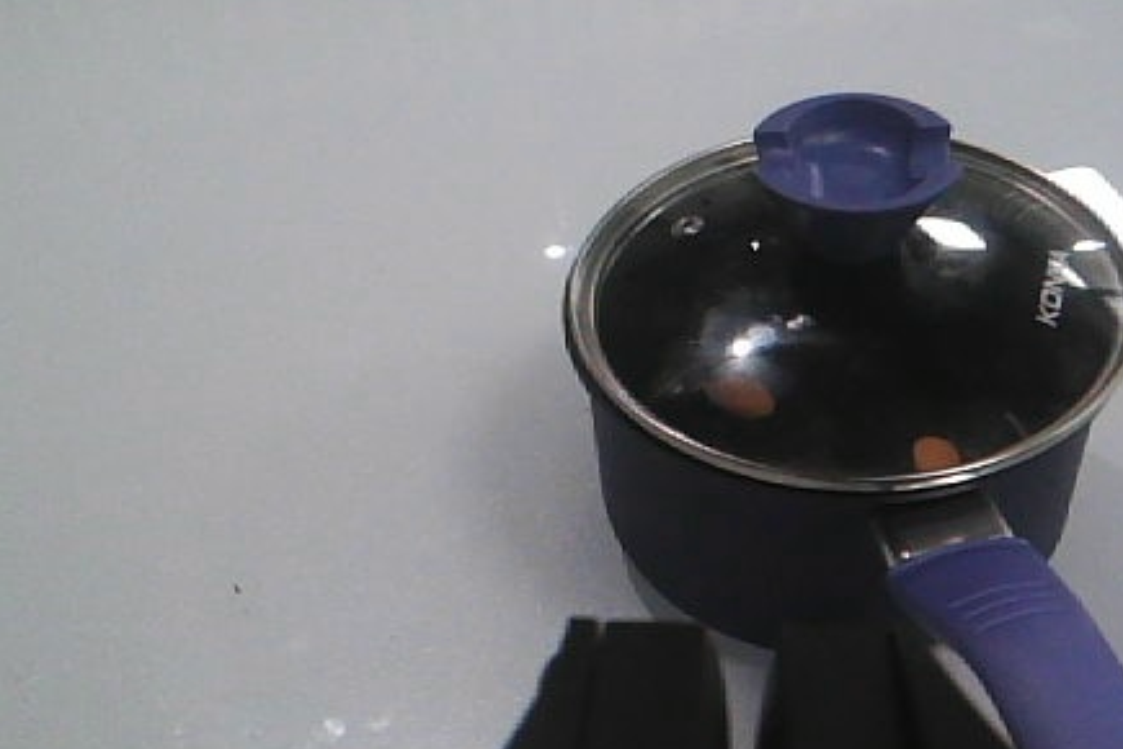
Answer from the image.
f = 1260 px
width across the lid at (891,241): 11 cm.
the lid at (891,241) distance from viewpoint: 35 cm.
